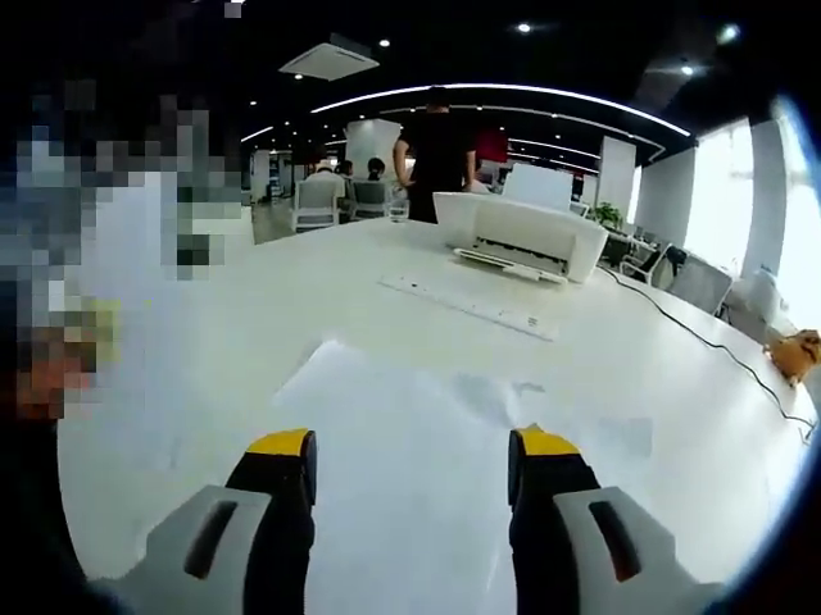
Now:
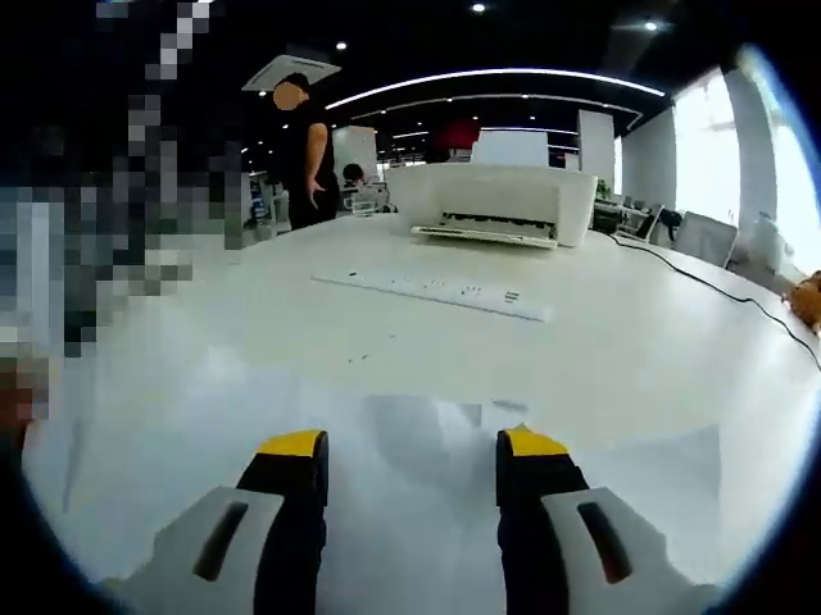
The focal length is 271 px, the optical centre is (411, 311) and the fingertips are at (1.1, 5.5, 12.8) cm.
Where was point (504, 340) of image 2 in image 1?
[524, 351]
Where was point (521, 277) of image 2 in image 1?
[535, 303]
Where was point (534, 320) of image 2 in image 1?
[544, 341]
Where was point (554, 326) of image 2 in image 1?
[560, 346]
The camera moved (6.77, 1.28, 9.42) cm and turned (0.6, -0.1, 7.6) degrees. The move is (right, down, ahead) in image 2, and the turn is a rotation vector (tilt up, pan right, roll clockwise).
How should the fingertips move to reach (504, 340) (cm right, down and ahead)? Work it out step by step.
In image 1: (524, 351)
Lens distortion: too large to triangulate
Estimated depth ≈ 19.6 cm
Right of the camera ≈ 7.1 cm
Down from the camera ≈ 2.2 cm
Offset = (right, down, depth) - fingertips = (7.1, 2.2, 19.6) - (1.1, 5.5, 12.8) = (6.0, -3.3, 6.8) cm
If I closed now, would that point be between the fingertips? no
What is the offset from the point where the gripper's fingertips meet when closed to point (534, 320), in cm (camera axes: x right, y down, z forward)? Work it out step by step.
In image 1: (544, 341)
Lens distortion: too large to triangulate
Estimated depth ≈ 21.7 cm
Right of the camera ≈ 10.6 cm
Down from the camera ≈ 0.9 cm
Offset = (right, down, depth) - fingertips = (10.6, 0.9, 21.7) - (1.1, 5.5, 12.8) = (9.5, -4.6, 8.9) cm
If I closed now, would that point be between the fingertips? no
